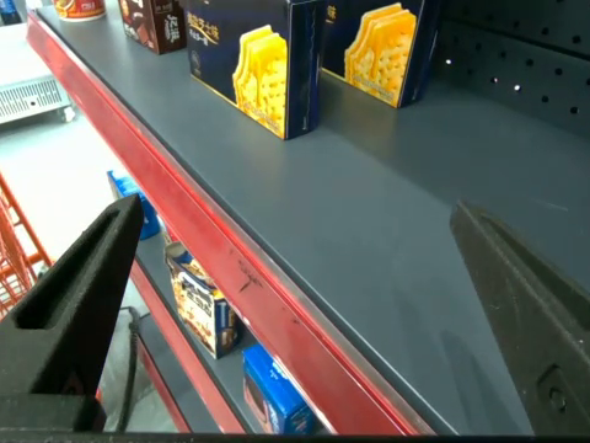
measured depth of the point at [47, 307]:
8 centimetres
farther item, the grey shelf at [373, 211] vs the point at [536, 400]:
the grey shelf at [373, 211]
more distant: the point at [107, 298] or the point at [148, 94]:
the point at [148, 94]
